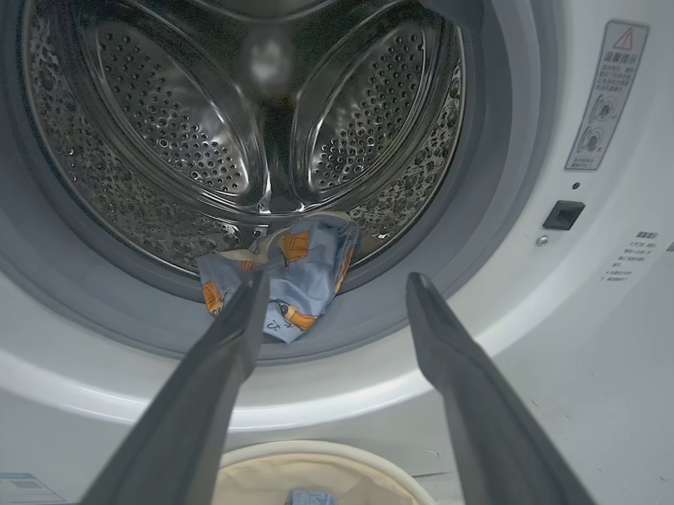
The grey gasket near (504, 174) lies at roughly 8 inches from the camera.
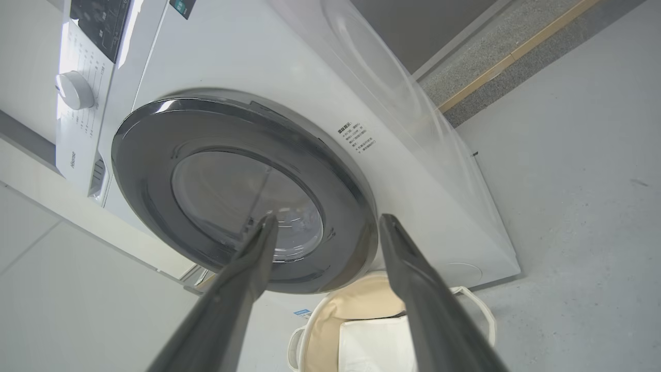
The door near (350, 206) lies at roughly 15 inches from the camera.
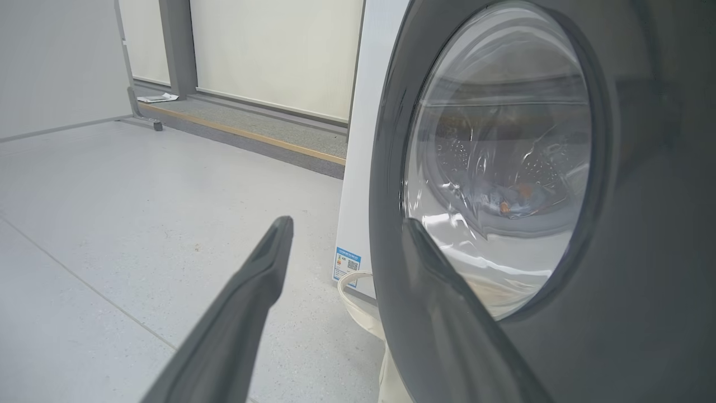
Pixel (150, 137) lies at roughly 66 inches from the camera.
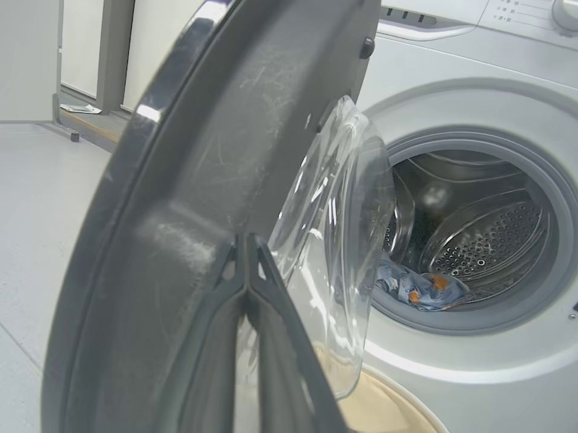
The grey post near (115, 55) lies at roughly 73 inches from the camera.
